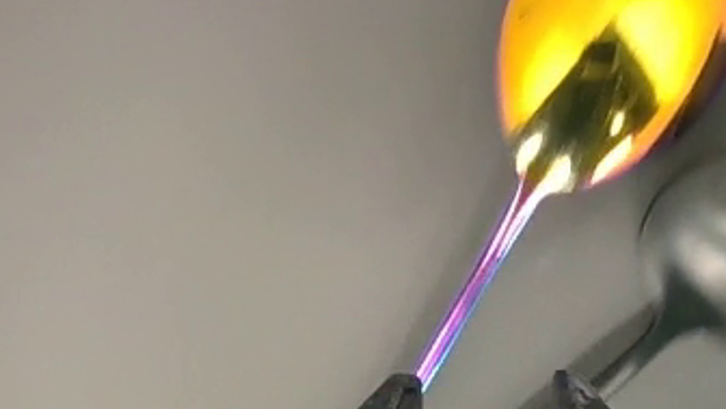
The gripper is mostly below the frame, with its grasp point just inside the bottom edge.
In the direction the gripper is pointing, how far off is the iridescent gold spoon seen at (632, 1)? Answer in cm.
approx. 4.0cm
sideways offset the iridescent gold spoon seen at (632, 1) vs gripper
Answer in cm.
right by 2.3cm
